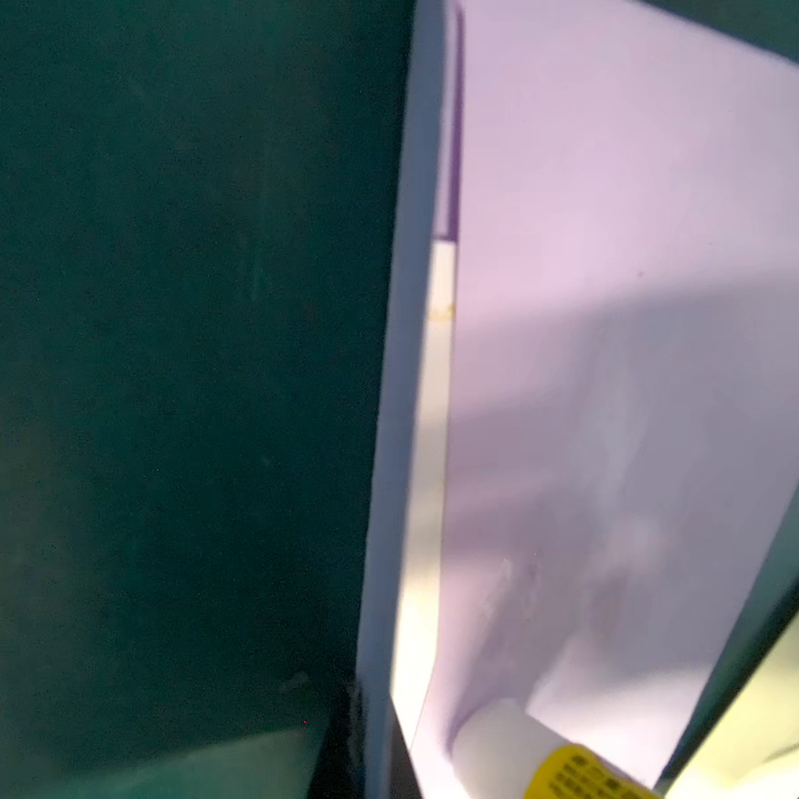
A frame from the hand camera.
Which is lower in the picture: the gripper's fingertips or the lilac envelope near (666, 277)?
the gripper's fingertips
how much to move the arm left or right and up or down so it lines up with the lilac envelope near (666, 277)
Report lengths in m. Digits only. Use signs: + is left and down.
[-0.054, -0.074]
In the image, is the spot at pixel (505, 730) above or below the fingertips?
below
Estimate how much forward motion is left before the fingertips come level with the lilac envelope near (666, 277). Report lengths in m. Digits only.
0.021
